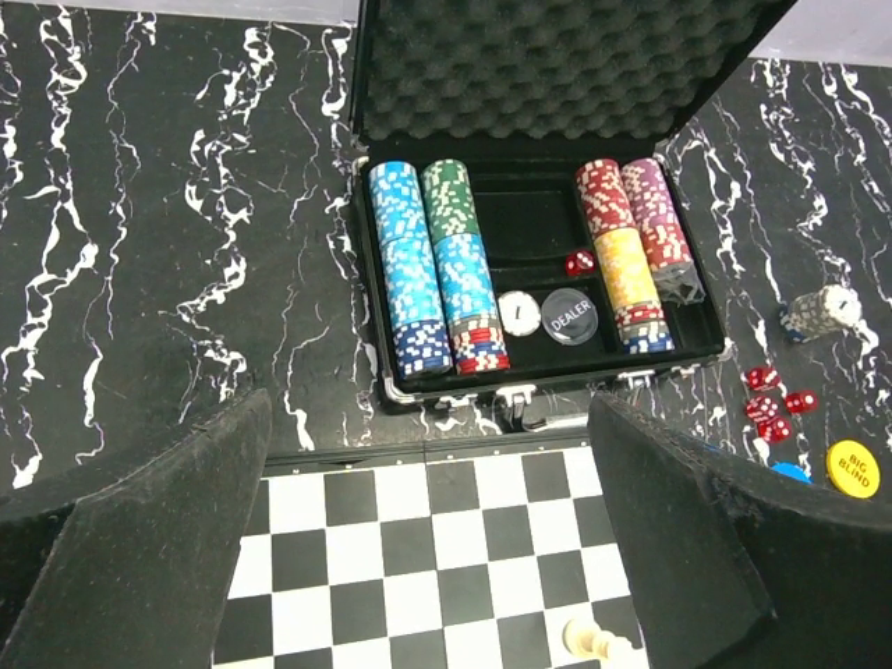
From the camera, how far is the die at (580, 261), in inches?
The die at (580, 261) sits about 18.4 in away.
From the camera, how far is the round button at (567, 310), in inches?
The round button at (567, 310) sits about 18.3 in away.
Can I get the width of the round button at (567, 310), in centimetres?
It measures about 4.9 cm.
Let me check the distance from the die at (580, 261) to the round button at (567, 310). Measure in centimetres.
They're about 4.3 cm apart.
